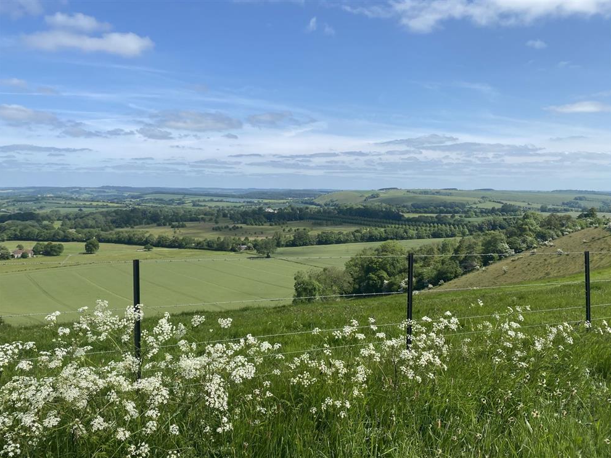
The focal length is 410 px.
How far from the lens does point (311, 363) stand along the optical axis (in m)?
4.81

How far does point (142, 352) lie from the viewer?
17.9 ft

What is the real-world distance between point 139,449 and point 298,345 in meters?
5.89

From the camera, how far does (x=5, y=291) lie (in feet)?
145

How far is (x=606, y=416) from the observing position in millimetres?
4601

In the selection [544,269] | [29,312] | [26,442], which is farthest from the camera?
[544,269]

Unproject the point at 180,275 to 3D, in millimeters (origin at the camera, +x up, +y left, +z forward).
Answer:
(-6228, 16680, 54947)

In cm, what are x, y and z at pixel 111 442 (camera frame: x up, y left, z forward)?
(-183, 166, 351)

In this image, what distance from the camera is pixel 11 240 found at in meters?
76.0

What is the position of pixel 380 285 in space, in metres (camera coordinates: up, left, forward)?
(-7.24, -9.56, 52.11)

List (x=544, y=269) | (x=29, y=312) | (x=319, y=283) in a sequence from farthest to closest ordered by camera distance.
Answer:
(x=319, y=283) > (x=544, y=269) > (x=29, y=312)

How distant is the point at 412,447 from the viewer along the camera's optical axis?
12.6 feet

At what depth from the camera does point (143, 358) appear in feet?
16.1

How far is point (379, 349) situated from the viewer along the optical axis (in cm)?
697

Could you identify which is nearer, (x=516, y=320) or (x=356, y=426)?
(x=356, y=426)

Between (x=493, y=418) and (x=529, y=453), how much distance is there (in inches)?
30.0

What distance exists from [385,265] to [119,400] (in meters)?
49.2

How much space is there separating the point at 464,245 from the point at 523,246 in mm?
11414

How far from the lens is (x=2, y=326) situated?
19.0 m

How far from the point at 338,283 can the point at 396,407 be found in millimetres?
55086

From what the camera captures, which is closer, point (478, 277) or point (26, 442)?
point (26, 442)

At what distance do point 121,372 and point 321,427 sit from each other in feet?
7.05

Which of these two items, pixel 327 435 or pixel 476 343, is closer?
pixel 327 435
